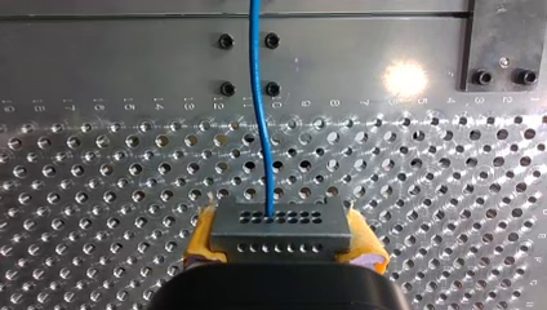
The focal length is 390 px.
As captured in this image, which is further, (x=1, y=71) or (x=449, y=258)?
(x=449, y=258)

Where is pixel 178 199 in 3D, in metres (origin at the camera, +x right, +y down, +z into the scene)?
(-0.070, 0.024, 0.282)

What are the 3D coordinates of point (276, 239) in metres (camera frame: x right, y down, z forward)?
(0.000, 0.021, 0.110)

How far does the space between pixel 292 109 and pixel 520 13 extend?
160mm

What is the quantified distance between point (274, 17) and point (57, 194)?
0.20 metres

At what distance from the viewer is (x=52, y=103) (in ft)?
0.86

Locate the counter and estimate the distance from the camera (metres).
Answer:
[97,194], 0.279 metres

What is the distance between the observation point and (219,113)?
26.7 centimetres

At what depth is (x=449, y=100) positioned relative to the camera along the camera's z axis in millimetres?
270

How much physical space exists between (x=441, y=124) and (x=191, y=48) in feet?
0.59

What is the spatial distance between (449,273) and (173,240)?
0.21 meters

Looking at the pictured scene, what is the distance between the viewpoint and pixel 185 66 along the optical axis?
25.8cm

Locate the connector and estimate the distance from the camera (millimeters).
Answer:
[281,229], 111 millimeters

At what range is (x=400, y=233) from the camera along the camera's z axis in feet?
0.97

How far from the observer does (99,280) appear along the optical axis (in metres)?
0.30

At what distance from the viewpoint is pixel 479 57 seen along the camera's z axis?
25.8 cm

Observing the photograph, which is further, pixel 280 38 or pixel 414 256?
pixel 414 256

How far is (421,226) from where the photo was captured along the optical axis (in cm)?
29.5

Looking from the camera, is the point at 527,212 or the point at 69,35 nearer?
the point at 69,35
